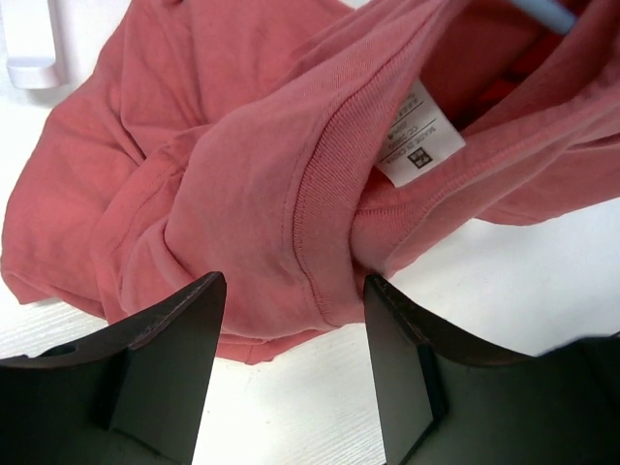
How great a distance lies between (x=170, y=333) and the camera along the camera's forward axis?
9.1 centimetres

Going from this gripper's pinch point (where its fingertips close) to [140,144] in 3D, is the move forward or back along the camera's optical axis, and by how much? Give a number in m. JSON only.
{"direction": "forward", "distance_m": 0.107}

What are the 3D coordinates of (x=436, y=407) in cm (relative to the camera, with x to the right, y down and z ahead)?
(2.4, 3.2, 7.0)

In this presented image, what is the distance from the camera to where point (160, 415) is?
85mm

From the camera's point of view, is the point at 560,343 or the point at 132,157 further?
the point at 560,343

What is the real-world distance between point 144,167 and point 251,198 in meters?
0.14

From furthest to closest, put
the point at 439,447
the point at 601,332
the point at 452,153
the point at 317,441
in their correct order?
the point at 601,332 > the point at 317,441 > the point at 452,153 > the point at 439,447

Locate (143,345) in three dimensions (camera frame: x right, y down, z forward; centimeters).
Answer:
(-3.4, 2.2, 7.8)

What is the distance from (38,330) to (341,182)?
0.848 ft

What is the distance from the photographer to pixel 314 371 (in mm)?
320

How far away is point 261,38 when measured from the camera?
0.28 m

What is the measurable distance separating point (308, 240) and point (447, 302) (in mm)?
275

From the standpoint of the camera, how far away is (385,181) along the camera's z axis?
0.12 meters

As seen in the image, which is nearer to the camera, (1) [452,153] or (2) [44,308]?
(1) [452,153]

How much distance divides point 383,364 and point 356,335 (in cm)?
22.6

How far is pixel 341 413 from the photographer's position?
325 mm

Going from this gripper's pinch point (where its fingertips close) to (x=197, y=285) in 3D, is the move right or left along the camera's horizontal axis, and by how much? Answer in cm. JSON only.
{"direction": "left", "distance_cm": 3.1}

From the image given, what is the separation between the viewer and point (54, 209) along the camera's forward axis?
24.3 centimetres

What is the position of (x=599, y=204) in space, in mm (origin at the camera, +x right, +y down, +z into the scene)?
(338, -39, 432)

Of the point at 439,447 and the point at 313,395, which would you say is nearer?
the point at 439,447

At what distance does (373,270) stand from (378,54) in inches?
2.82

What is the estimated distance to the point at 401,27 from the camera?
10.1cm

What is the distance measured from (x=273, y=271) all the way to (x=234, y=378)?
0.600ft

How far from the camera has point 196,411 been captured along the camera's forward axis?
114 mm

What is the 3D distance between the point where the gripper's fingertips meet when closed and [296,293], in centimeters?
0.8

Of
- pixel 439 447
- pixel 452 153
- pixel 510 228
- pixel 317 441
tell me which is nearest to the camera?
pixel 439 447

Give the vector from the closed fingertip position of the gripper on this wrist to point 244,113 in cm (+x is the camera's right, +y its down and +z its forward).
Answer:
(-1.9, -6.6, 0.0)
